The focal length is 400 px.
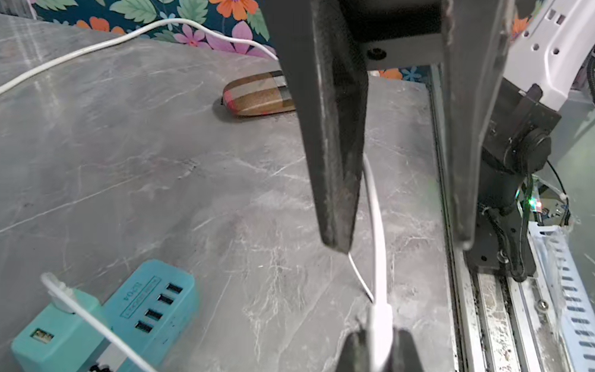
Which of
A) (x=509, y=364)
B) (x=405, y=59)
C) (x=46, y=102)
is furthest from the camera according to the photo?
(x=46, y=102)

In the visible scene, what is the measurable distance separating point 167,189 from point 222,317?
0.534 feet

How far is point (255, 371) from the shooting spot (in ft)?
1.127

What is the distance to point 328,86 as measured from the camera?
117 mm

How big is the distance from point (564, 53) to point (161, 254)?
1.328 feet

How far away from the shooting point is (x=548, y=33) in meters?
0.302

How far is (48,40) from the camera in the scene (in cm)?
70.3

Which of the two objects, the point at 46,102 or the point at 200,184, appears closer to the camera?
the point at 200,184

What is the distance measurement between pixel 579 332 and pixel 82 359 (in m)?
0.398

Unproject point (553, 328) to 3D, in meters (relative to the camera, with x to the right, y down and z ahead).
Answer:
(0.240, 0.127, 0.350)

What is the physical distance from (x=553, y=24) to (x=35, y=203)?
0.520 metres

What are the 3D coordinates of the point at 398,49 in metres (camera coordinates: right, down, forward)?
(0.038, -0.048, 0.140)

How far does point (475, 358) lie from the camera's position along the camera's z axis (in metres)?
0.336

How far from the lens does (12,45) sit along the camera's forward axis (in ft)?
2.248

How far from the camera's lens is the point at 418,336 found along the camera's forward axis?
0.355 meters

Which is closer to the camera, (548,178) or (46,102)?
(548,178)

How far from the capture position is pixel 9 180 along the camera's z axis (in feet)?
1.601
